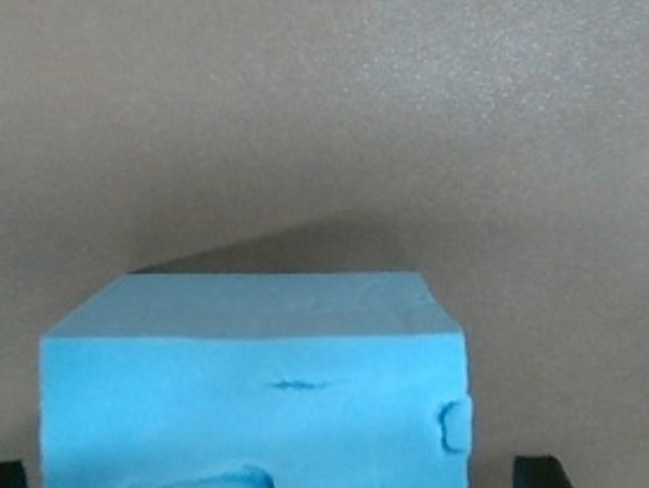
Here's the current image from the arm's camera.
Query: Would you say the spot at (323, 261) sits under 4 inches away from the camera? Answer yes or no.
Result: no
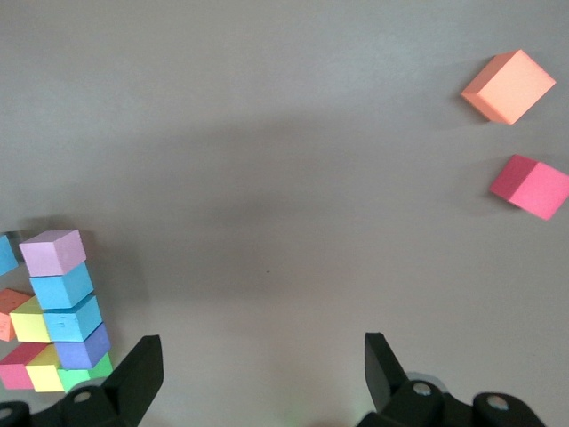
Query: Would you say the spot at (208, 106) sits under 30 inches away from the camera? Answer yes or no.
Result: yes
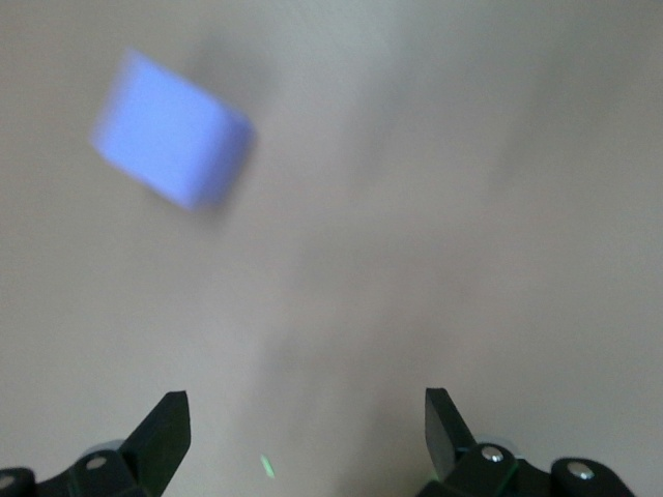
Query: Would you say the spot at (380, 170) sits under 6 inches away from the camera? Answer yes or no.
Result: no
